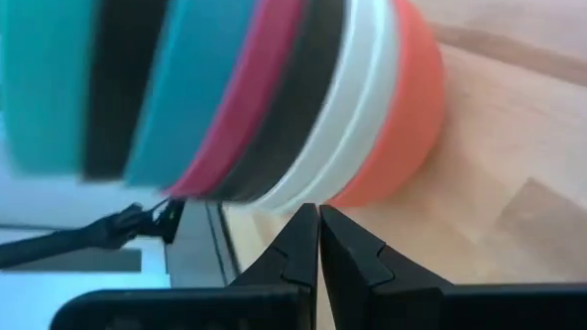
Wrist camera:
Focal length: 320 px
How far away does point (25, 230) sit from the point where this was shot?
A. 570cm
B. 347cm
B
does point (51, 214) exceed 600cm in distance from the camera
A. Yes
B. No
B
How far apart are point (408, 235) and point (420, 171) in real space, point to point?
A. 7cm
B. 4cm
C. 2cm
B
